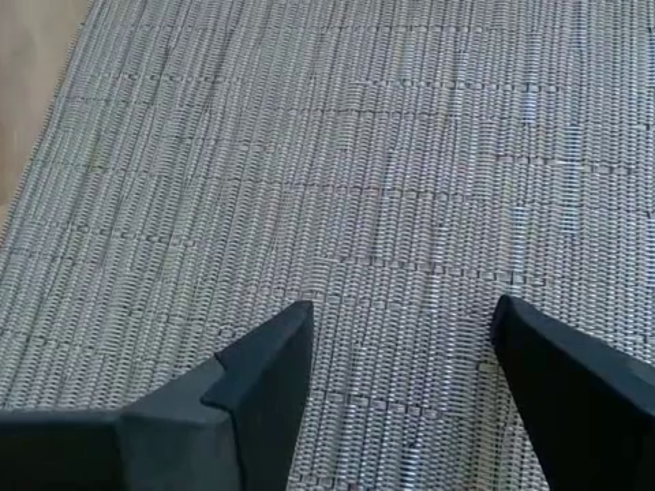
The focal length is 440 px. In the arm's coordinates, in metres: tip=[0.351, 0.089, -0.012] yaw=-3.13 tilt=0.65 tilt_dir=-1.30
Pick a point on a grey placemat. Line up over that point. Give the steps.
Grey placemat: pixel (482, 162)
Going straight down, the gripper lands at: (415, 323)
Gap right in the picture: about 0.020 m
Gap up in the picture: about 0.045 m
Picture right, in the arm's axes = (cos(yaw), sin(yaw)) = (cos(-3.13), sin(-3.13)) = (-1.000, -0.012)
Picture up, in the arm's axes = (-sin(yaw), cos(yaw)) = (0.012, -1.000)
Move = gap right * picture right + gap up * picture up = 0.020 * (-1.000, -0.012) + 0.045 * (0.012, -1.000) = (-0.019, -0.045) m
New position = tip + move = (0.351, 0.089) + (-0.019, -0.045) = (0.332, 0.044) m
Distance to move = sqrt((-0.019)^2 + (-0.045)^2) = 0.049 m
Lined up before moving (within 0.02 m)? 0.049 >= 0.02, so no
